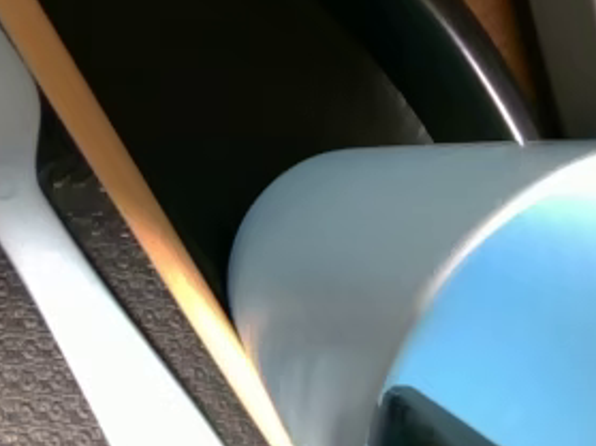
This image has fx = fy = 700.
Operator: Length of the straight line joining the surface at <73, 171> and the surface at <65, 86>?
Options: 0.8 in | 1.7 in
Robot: 0.8 in
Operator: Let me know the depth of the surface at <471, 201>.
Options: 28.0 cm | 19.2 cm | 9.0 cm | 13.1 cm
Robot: 9.0 cm
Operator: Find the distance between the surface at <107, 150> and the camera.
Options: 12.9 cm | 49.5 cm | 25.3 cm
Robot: 12.9 cm
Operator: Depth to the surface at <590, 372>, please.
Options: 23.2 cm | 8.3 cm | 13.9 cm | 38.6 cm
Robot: 13.9 cm
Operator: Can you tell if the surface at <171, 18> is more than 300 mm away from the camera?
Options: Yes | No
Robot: No
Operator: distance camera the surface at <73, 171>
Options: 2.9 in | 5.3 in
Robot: 5.3 in
